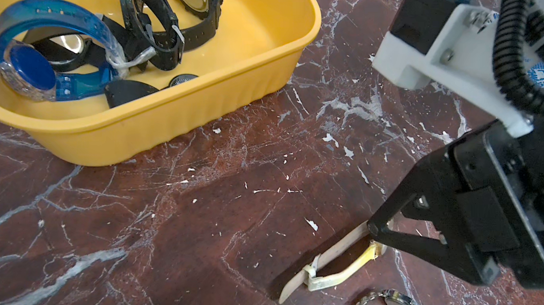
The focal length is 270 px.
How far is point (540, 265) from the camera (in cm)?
10.9
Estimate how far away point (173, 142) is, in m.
0.223
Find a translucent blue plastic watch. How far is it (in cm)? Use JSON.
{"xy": [22, 65], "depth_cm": 18.2}
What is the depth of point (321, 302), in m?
0.202
